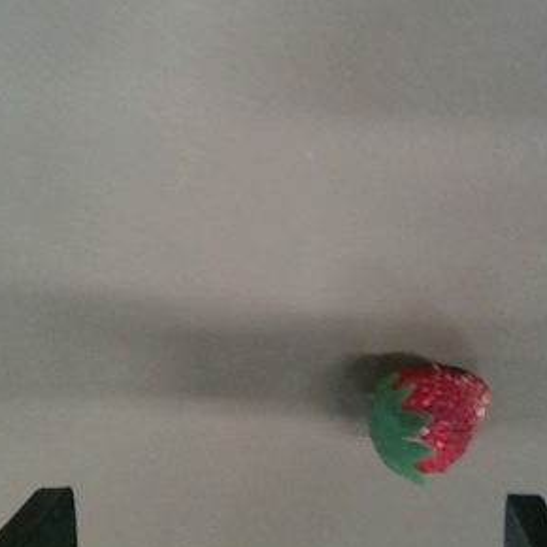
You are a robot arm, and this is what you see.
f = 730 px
Before the grasp: does the strawberry fit within a 1.6 centimetres grip aperture? nope
What is the distance between the camera and the strawberry? Report lengths in centimetres. 19.8 centimetres
